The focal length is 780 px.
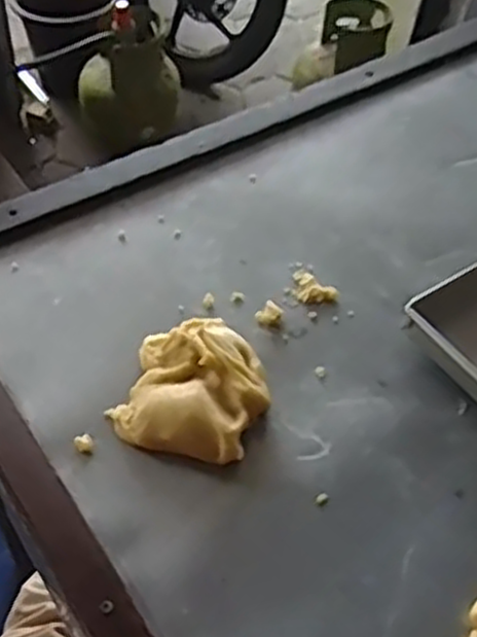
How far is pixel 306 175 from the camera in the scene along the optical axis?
2.670 ft

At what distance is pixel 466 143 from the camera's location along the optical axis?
0.865m

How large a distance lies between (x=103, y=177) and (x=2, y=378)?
0.260 meters

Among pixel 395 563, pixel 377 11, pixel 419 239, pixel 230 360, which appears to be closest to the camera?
pixel 395 563

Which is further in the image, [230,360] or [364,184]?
[364,184]

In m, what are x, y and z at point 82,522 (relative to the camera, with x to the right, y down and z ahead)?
(-0.113, 0.147, 0.543)

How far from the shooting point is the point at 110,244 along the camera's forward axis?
74.5 centimetres

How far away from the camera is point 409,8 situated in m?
1.932

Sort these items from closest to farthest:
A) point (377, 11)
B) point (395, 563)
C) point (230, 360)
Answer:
point (395, 563), point (230, 360), point (377, 11)

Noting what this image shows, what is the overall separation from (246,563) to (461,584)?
0.153 m

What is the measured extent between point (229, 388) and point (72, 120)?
159.0cm

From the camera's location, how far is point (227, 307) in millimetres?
709

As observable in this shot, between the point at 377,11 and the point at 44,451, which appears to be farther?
the point at 377,11

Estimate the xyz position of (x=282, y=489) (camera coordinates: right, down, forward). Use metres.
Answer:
(0.033, 0.132, 0.592)

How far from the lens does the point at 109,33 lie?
188.8 centimetres

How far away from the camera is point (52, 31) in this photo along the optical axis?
2082 millimetres

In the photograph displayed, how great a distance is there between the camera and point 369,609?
1.744ft

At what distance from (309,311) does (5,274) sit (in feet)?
0.911

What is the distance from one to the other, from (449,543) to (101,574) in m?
0.255

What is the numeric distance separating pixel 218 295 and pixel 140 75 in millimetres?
1343

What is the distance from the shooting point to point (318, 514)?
1.906 ft

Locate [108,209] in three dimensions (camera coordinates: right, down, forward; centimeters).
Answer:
(-12.8, -10.3, 77.5)
